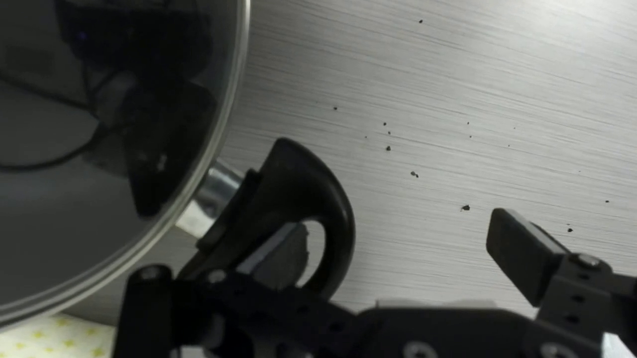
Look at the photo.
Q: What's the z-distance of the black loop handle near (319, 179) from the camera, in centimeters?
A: The depth is 14.6 centimeters.
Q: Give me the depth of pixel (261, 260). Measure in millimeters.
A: About 116 millimeters.
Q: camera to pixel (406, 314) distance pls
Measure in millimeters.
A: The camera is 93 millimeters from pixel (406, 314).
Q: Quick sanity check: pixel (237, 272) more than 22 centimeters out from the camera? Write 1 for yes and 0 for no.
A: 0
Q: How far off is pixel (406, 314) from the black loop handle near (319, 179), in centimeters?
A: It's about 6.7 centimeters.
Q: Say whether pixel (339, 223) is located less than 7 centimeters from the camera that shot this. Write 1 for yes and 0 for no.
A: 0
